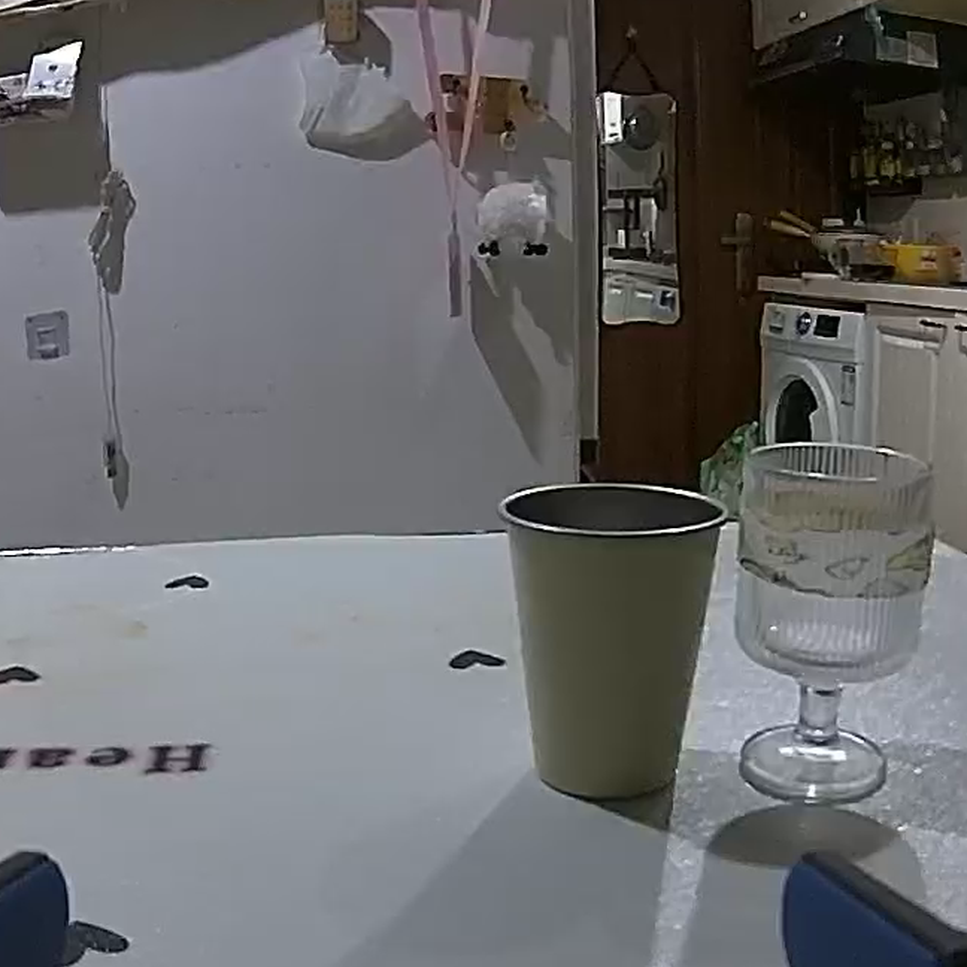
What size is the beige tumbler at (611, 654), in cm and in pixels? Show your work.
Actual size ≈ 12.2 cm
Opposite edges: (611, 484), (611, 800)
Apparent size = 800 - 484 = 316 px
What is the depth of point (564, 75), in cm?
127.7
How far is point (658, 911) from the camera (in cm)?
33.2
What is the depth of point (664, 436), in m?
3.550
